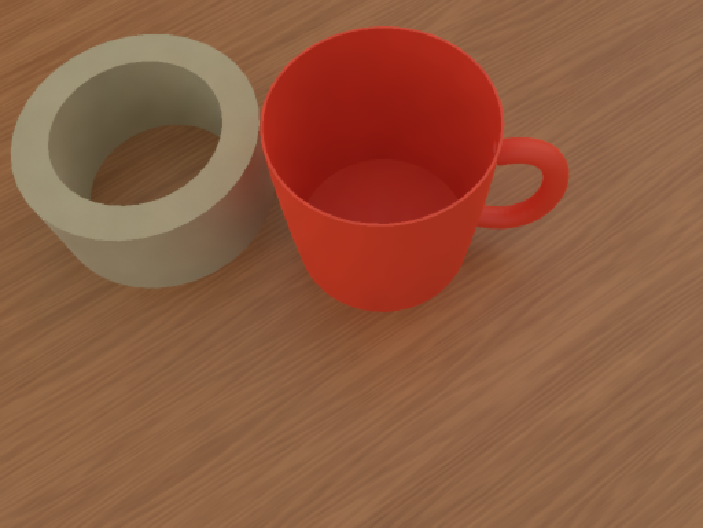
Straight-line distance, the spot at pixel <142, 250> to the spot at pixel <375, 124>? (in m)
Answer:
0.118
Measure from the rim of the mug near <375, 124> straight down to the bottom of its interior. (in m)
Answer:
0.085
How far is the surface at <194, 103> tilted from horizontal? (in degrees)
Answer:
90
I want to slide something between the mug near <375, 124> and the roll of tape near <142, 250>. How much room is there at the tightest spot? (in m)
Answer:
0.013
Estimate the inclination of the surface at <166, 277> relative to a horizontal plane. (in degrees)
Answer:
90
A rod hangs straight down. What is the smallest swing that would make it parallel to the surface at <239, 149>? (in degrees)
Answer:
90
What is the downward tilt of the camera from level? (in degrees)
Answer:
65
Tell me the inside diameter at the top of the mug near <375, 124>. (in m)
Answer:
0.086
